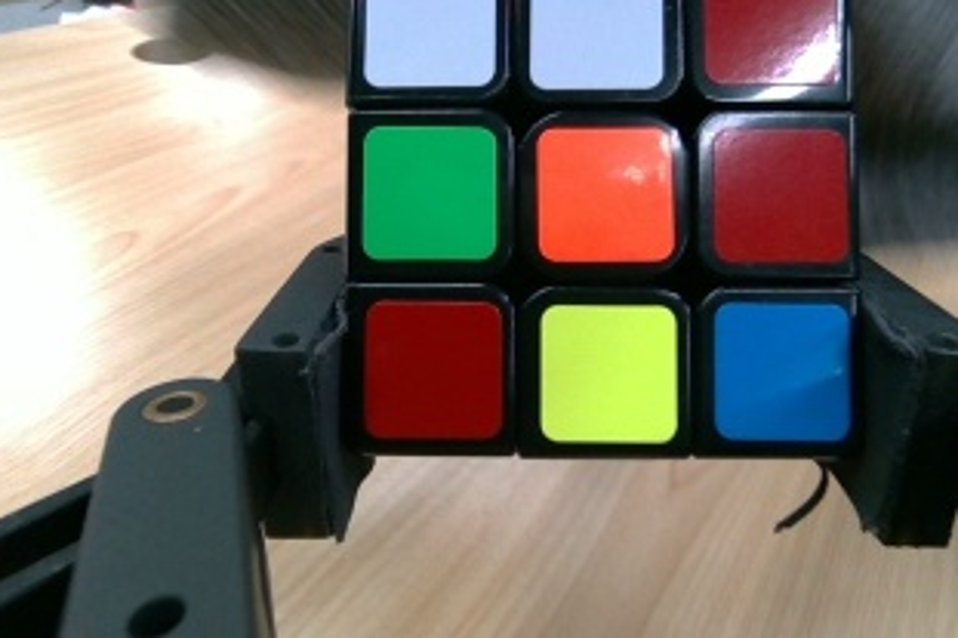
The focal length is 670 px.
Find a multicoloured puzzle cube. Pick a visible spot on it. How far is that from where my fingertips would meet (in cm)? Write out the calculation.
Where the fingertips would meet: at (571, 306), depth ≈ 11.2 cm
Multicoloured puzzle cube: at (605, 300), depth ≈ 8.3 cm
Ahead = object depth - fingertip depth = 8.3 - 11.2 = -2.9 cm
Right of the fingertips ≈ 0.1 cm
Down from the fingertips ≈ -0.2 cm
Straight-line distance = sqrt(ahead^2 + right^2 + down^2) = sqrt((-2.9)^2 + 0.1^2 + (-0.2)^2) = 2.9 cm
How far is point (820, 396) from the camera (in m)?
0.082
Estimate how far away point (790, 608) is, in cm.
17.1
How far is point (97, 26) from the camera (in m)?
0.435
